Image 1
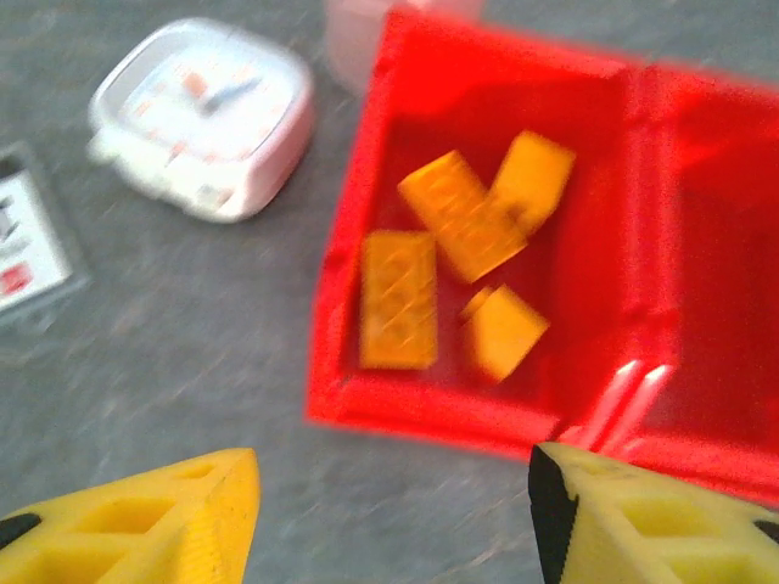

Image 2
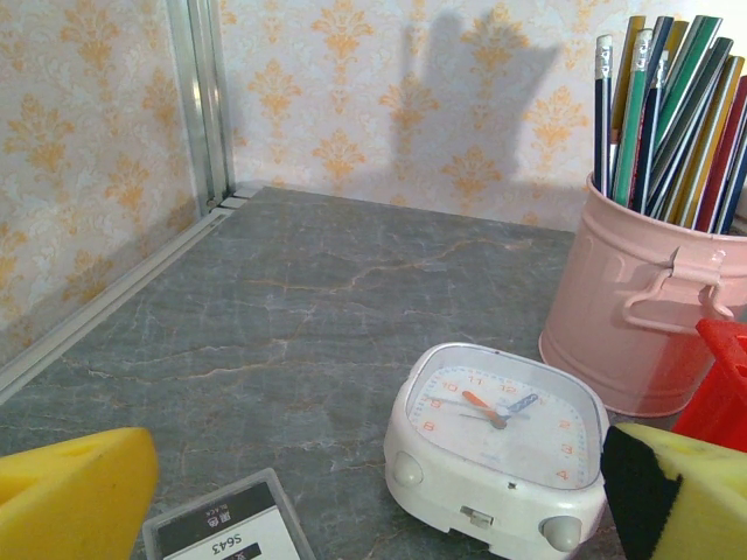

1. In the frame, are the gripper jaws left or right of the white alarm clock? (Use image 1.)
right
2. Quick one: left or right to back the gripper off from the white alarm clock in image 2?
left
